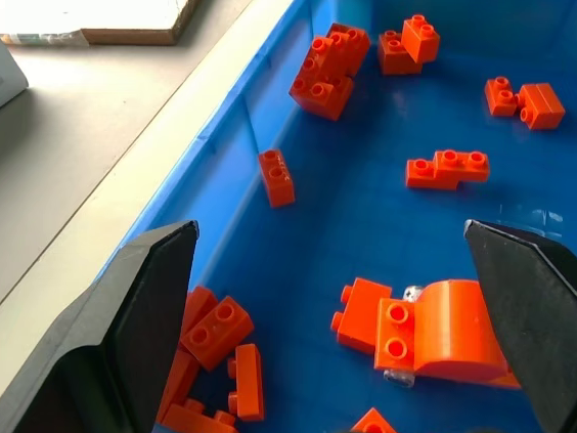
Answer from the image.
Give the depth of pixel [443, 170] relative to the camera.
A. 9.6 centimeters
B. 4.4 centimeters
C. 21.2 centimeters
C. 21.2 centimeters
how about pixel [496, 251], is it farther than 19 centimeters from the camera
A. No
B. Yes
A. No
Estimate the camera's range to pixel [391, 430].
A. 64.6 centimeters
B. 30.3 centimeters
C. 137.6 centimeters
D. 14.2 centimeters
D. 14.2 centimeters
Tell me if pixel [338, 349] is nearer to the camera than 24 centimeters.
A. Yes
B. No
A. Yes
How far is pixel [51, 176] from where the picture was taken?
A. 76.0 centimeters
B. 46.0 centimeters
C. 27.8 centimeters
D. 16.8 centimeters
C. 27.8 centimeters
